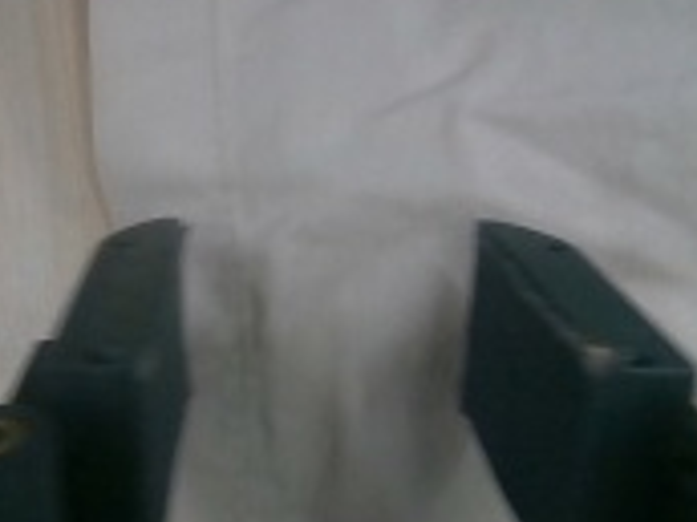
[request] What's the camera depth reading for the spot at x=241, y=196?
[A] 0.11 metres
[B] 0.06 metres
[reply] [A] 0.11 metres
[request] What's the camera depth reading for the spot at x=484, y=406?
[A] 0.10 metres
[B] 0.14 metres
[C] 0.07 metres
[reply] [A] 0.10 metres
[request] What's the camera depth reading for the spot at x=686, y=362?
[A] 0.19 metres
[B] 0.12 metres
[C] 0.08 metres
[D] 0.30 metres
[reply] [C] 0.08 metres
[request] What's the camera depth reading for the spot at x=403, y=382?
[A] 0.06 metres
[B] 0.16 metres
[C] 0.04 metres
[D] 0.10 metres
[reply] [D] 0.10 metres
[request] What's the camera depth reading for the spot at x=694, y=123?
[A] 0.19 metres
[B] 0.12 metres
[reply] [B] 0.12 metres
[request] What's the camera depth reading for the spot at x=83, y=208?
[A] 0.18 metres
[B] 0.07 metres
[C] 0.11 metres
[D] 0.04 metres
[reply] [C] 0.11 metres
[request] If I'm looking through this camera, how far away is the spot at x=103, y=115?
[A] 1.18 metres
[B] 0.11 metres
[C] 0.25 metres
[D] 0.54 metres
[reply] [B] 0.11 metres
